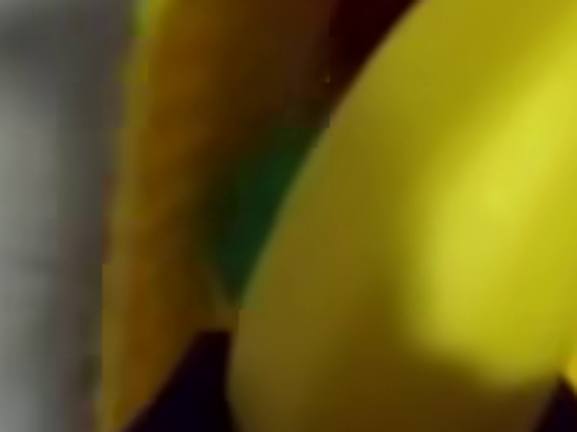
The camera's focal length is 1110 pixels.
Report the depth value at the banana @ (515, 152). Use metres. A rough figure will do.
0.09 m

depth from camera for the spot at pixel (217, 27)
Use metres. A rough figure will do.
0.23 m

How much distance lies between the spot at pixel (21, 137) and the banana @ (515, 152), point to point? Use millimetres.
248 mm

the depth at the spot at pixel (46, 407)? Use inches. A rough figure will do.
13 in

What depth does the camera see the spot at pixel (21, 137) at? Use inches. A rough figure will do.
12 in

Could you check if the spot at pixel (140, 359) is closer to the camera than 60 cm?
yep

